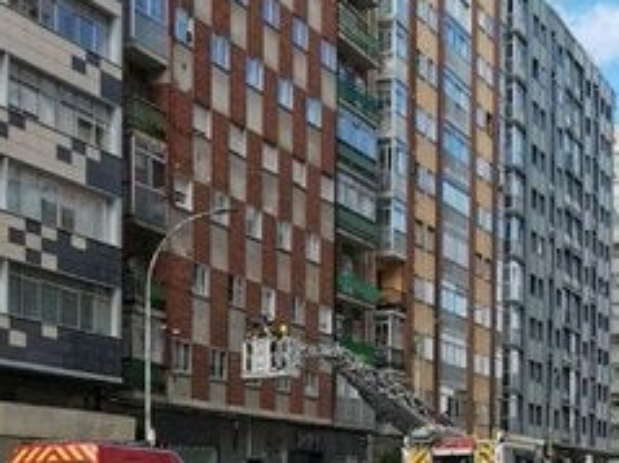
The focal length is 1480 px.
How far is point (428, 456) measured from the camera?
37.2 m

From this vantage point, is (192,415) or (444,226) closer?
(192,415)

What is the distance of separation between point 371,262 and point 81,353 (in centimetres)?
2933

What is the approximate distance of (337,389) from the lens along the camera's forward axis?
63977 millimetres

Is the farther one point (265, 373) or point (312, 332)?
point (312, 332)

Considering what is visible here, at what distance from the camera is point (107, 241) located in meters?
45.8

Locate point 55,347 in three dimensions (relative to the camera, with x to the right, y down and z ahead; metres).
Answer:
(-7.26, 3.33, 42.13)

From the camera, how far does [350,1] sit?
71005mm

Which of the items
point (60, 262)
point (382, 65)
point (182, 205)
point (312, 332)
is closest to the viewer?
point (60, 262)

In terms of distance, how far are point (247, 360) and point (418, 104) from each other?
29526mm

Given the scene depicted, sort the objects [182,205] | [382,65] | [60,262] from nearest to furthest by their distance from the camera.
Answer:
[60,262] → [182,205] → [382,65]

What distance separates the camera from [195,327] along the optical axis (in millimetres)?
51358

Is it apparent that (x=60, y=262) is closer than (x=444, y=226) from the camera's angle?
Yes

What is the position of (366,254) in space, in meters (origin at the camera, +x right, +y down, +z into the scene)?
(2.63, 1.11, 70.81)

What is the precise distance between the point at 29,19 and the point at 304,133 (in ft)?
70.2

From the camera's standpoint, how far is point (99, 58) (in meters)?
46.2

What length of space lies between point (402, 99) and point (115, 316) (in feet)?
104

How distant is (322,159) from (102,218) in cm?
1962

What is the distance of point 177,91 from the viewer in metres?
51.3

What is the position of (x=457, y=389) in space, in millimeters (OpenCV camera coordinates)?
(7804, 8444, 80419)

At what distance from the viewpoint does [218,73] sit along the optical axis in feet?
179

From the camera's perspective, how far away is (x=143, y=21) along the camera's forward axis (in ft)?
161

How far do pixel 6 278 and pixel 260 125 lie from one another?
19372 millimetres
